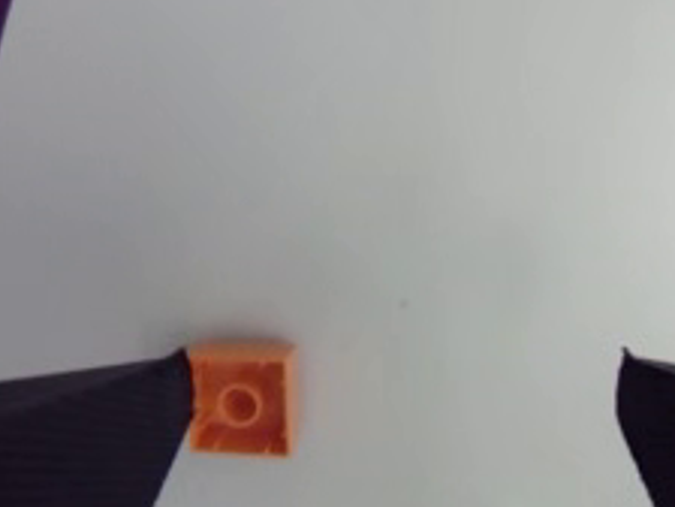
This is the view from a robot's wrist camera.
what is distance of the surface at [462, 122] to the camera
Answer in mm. 205 mm
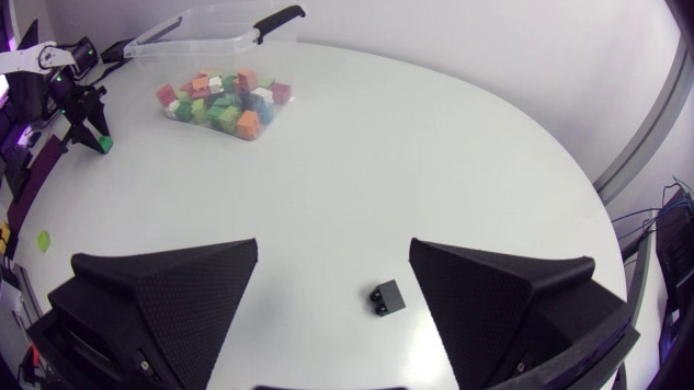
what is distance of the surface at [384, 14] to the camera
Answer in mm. 478 mm
